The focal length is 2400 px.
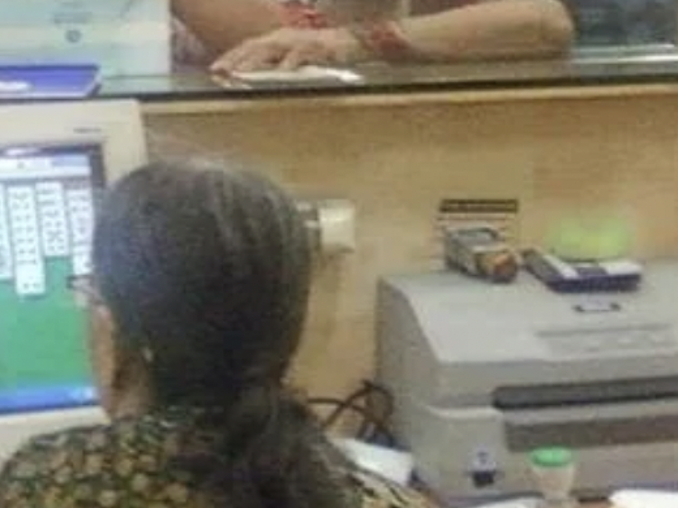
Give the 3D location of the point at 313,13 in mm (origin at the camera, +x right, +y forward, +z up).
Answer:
(-28, 2641, 264)

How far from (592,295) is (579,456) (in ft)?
0.56

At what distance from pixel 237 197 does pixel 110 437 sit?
0.19 meters

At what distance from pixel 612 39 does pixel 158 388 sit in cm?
111

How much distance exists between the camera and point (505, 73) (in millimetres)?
2581

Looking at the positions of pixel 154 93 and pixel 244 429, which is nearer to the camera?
pixel 244 429

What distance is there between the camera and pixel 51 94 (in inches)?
94.0

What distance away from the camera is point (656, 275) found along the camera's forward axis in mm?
2541

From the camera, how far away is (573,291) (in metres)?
2.48

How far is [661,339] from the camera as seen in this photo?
8.03 ft

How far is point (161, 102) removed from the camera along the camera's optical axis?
2470mm

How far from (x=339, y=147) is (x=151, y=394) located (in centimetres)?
90

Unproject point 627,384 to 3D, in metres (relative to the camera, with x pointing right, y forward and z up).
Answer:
(0.29, 2.44, -0.13)

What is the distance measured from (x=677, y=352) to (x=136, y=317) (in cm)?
91

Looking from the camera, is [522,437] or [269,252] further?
[522,437]

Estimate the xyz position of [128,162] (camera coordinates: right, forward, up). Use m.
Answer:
(-0.21, 2.34, 0.09)

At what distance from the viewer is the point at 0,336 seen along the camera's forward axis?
2.32 meters

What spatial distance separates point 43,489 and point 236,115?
92 centimetres

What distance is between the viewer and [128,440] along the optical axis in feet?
5.49

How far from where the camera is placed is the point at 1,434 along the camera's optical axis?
2.30m
